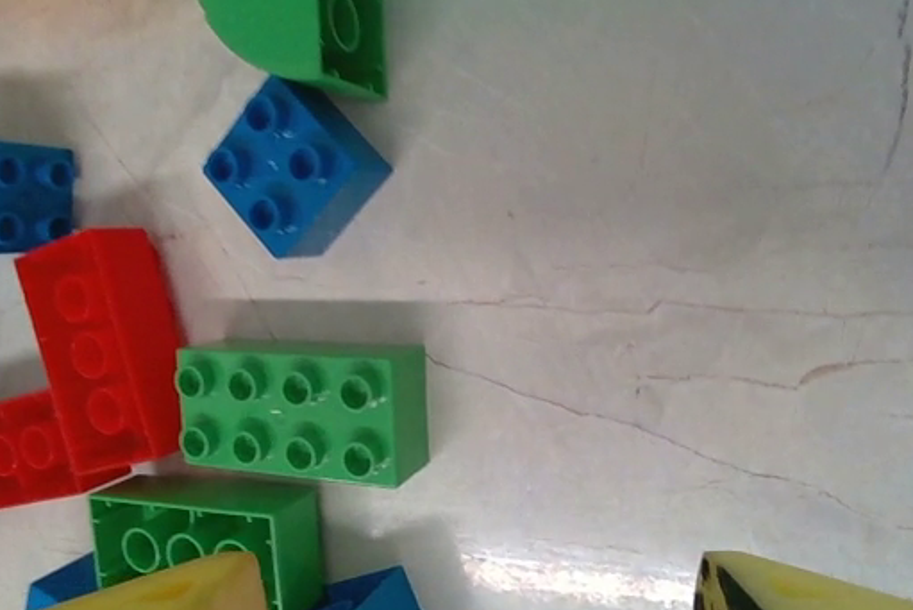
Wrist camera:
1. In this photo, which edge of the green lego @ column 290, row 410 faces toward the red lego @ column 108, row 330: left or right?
left
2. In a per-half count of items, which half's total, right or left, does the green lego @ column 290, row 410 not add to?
right
